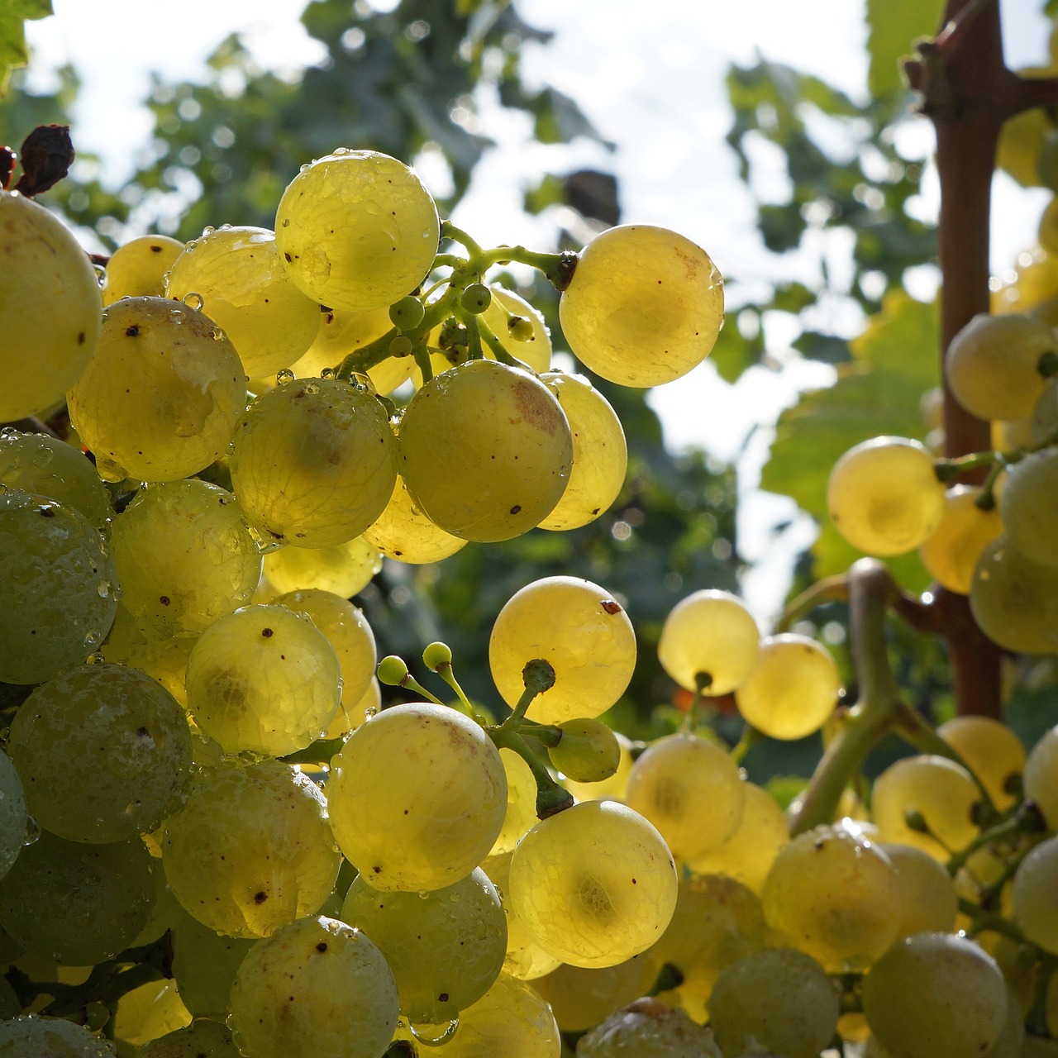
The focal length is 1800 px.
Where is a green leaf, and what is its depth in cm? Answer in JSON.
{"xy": [858, 420], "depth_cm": 34.3}
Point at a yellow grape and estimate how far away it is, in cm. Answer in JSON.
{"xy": [157, 393], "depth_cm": 14.5}
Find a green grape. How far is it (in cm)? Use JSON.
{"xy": [416, 798], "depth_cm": 14.0}
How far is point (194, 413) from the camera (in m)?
0.147
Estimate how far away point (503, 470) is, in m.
0.147
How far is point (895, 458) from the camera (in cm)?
23.4
